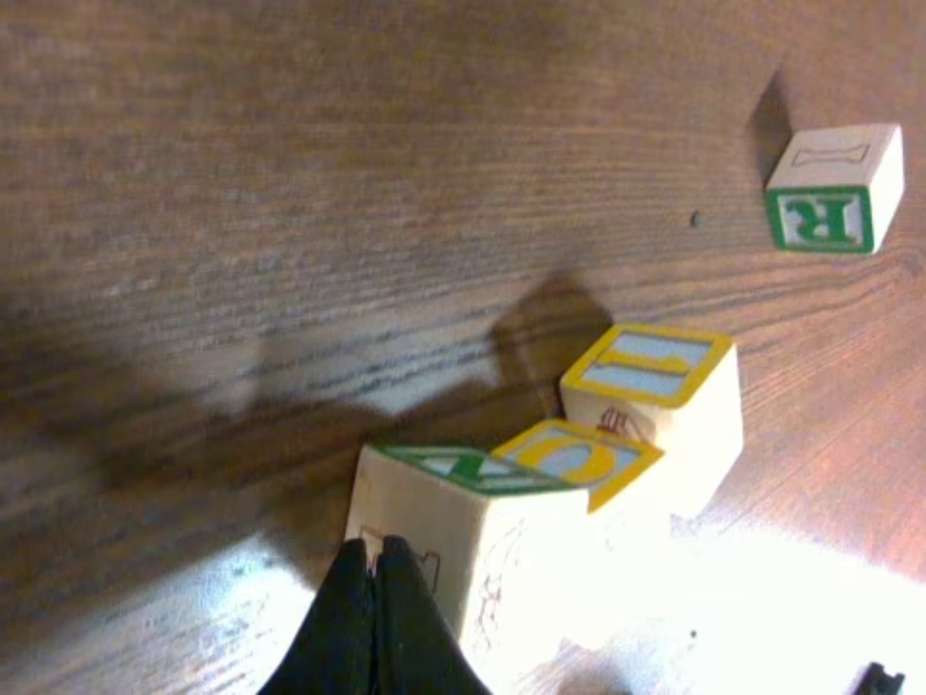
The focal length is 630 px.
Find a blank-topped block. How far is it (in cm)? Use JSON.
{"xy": [838, 176], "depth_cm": 20.1}
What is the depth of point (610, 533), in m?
0.115
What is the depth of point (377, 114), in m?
0.105
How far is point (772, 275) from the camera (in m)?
0.232
